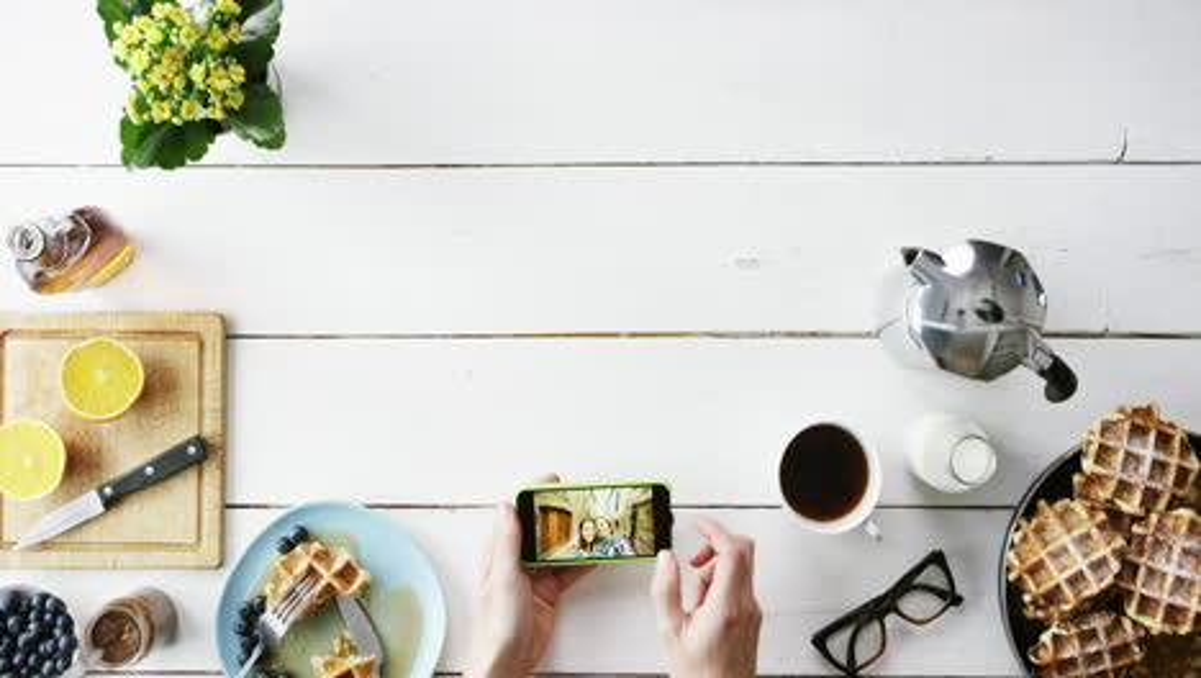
[request] Measured side to side, is the white coffee cup larger than 0.047 m? Write 1 for yes and 0 for no.
[reply] 1
[request] In this image, is the waffle at pixel column 1063, row 558 narrower than 0.08 m? Write 1 for yes and 0 for no.
[reply] 0
[request] longest dimension the smartphone
I need it in m.
[reply] 0.13
[request] How wide is the knife at pixel column 114, row 491 from the gripper's point of view in m?
[reply] 0.02
[request] To grasp the smartphone, what opening width is needed in m?
[reply] 0.07
[request] the glass bottle with amber liquid how wide
I need it in m.
[reply] 0.06
